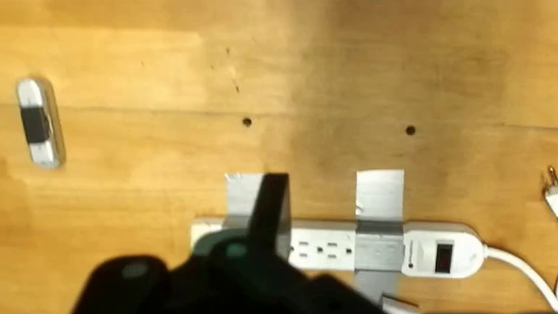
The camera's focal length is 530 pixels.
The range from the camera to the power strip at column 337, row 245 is 52.4 cm.
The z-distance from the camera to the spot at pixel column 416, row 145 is 51.8 cm.
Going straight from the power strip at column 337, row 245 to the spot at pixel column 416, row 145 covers 12.7 cm.
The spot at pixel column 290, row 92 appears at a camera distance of 53.0 cm.
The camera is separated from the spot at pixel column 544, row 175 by 50.1 cm.
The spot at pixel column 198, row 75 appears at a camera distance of 54.3 cm.
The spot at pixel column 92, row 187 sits 58.8 cm from the camera.
